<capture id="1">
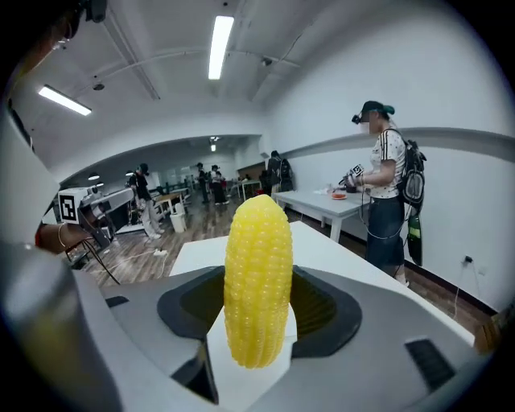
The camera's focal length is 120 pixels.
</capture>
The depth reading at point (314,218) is 2.35 m.
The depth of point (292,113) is 2.08 m.
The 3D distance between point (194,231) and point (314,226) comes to 2.37 m.
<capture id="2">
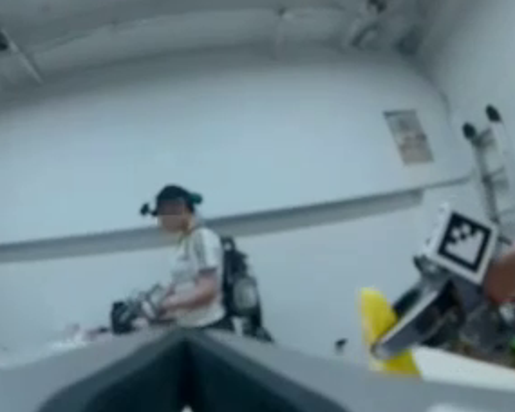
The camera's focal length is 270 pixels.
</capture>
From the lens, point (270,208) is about 2.12 m away.
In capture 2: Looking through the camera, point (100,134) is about 1.97 m away.
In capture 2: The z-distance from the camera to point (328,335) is 2.04 m.
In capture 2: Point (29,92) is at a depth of 1.91 m.
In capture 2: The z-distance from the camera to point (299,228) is 2.19 m.
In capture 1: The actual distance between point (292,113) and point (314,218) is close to 2.21 m.
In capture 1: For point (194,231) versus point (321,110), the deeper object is point (194,231).
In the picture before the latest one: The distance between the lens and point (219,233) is 2.27 m.
